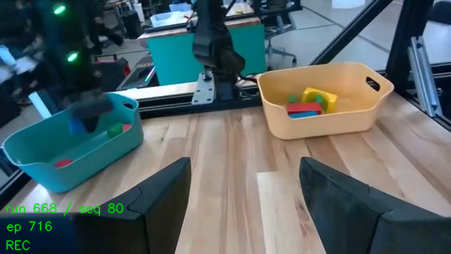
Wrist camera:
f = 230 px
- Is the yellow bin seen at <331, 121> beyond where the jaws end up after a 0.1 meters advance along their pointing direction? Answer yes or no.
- yes
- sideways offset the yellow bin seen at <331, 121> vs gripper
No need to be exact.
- The lateral move that lines the hand up with the yellow bin seen at <331, 121> is 0.16 meters right.
